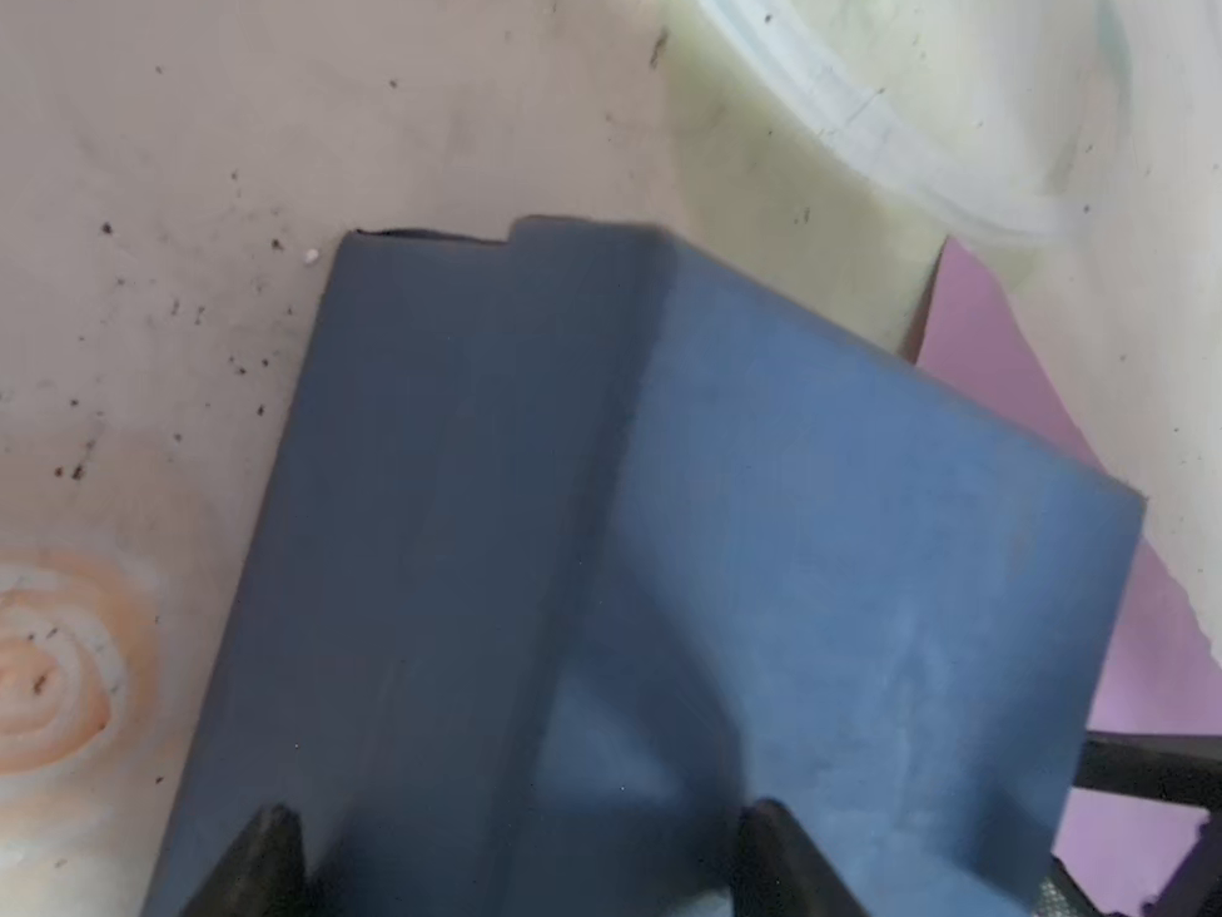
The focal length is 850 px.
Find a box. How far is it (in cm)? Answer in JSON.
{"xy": [655, 564], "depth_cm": 8.1}
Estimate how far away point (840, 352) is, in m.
0.09
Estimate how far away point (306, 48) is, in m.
0.13
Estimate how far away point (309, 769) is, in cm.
10.3
